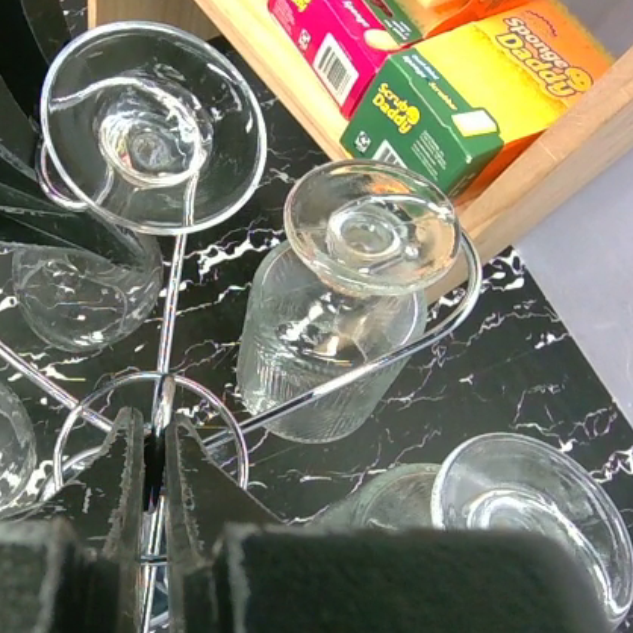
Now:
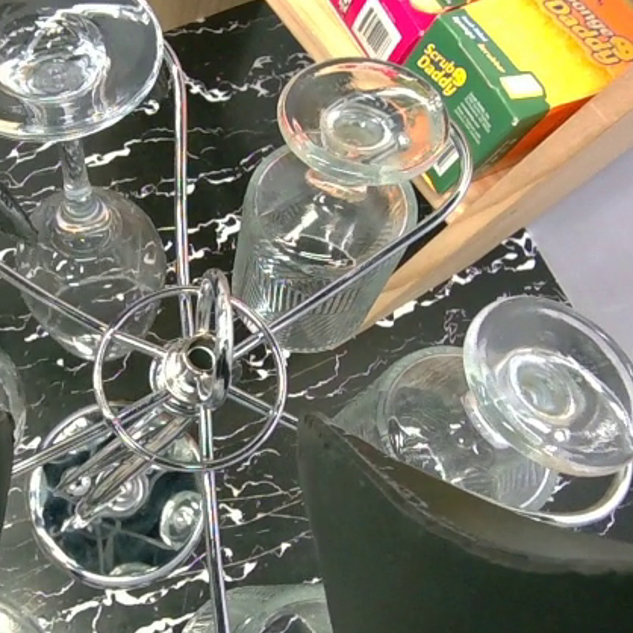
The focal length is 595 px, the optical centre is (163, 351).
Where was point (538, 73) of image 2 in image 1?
[491, 109]
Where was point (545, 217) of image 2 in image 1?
[527, 237]
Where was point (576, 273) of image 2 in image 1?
[565, 290]
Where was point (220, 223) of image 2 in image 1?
[202, 254]
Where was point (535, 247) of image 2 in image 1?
[523, 265]
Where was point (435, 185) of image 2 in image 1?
hidden
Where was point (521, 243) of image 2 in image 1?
[509, 261]
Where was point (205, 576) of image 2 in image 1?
hidden
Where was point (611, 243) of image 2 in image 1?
[597, 260]
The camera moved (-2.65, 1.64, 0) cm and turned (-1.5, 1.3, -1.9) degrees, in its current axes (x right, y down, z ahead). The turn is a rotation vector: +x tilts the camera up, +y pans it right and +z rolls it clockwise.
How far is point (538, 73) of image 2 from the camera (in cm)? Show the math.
Same point in image 1: (491, 109)
Lens distortion: small
Corrected for the turn = (491, 109) rotated by (1.5, -1.3, 1.9) degrees = (485, 105)
Disparity in x = 485 - 538 = -53 px
Pixels from centre = 485 - 163 = 322 px
Depth = (focal length * move right - pixels from centre * move ahead) / disparity = (595 * (-2.65) - 322 * 0) / (-53) = (-1576.75 - 0) / (-53) = -1576.75 / (-53) = 29.8 cm
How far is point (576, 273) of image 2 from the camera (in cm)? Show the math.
Same point in image 1: (565, 290)
Lens distortion: small
Corrected for the turn = (565, 290) rotated by (1.5, -1.3, 1.9) degrees = (549, 288)
Disparity in x = 549 - 576 = -27 px
Pixels from centre = 549 - 163 = 386 px
Depth = (focal length * move right - pixels from centre * move ahead) / disparity = (595 * (-2.65) - 386 * 0) / (-27) = (-1576.75 - 0) / (-27) = -1576.75 / (-27) = 58.4 cm
